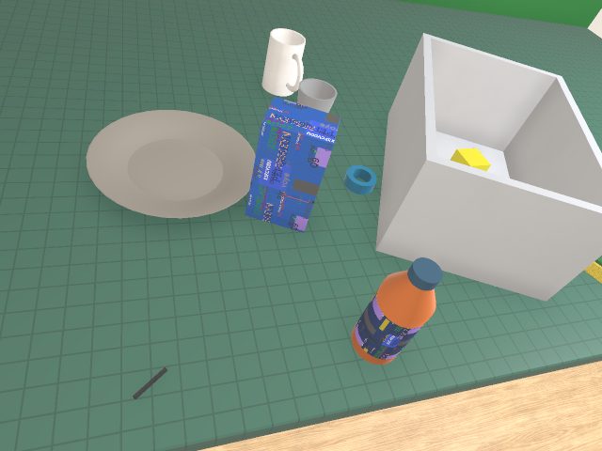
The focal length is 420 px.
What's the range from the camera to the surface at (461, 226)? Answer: roughly 54.7cm
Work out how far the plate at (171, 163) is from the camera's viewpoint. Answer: roughly 63.0cm
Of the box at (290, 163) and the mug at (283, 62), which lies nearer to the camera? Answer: the box
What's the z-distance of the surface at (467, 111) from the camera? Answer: roughly 82.0cm
